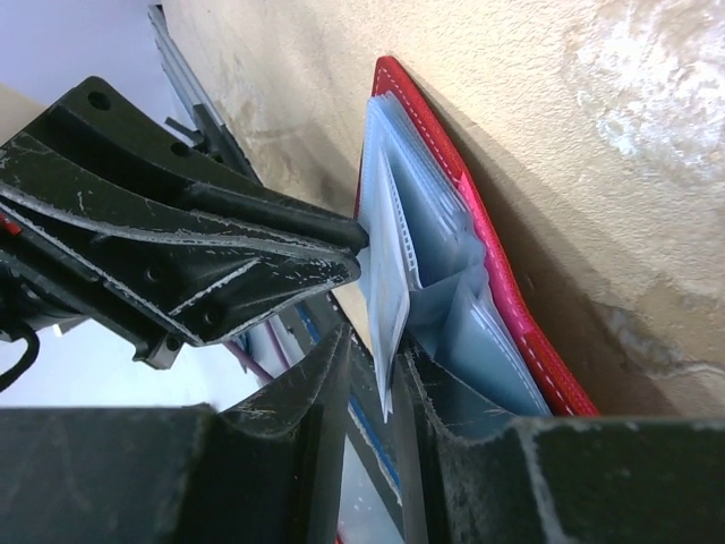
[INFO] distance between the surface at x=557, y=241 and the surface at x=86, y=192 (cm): 14.3
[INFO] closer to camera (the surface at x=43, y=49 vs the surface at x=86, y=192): surface at x=86, y=192
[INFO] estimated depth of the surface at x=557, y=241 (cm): 10.5
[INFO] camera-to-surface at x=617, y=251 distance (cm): 9.2
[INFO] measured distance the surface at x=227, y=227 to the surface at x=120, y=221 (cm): 3.3
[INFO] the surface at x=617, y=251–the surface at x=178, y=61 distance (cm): 51.8
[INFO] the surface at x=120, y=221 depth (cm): 14.1
